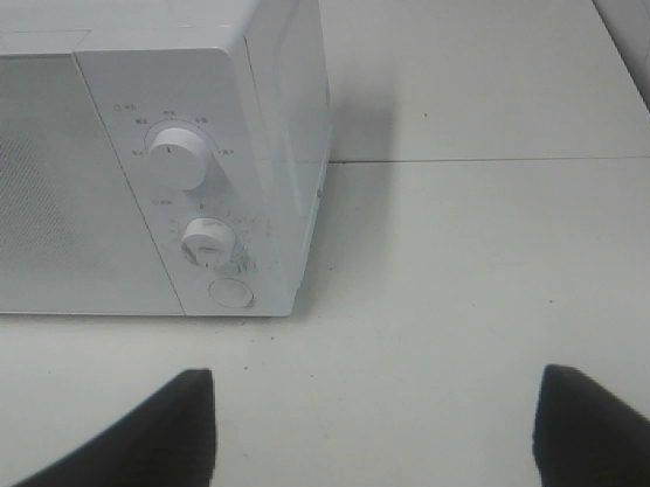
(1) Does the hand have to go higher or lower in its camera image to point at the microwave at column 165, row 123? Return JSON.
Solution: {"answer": "up"}
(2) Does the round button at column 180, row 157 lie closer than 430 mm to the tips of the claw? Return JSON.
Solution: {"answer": true}
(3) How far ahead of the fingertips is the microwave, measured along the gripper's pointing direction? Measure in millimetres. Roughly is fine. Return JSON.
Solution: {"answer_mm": 275}
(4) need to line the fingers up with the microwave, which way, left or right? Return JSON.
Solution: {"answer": "left"}
